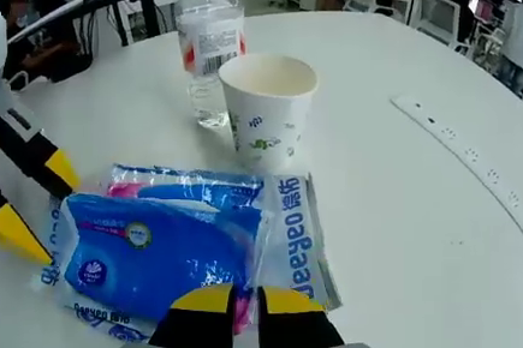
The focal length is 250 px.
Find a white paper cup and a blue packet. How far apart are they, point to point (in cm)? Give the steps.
White paper cup: pixel (268, 87), depth ~ 18.4 cm
Blue packet: pixel (142, 253), depth ~ 13.2 cm
Offset in the image plane ~ 13.6 cm
Depth offset = 18.4 - 13.2 = 5.2 cm
Straight-line distance = sqrt(offset in the image plane**2 + depth offset**2) = sqrt(13.6**2 + 5.2**2) = 14.6 cm
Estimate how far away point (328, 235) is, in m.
0.171
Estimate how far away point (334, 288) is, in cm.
11.9
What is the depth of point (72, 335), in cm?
11.9
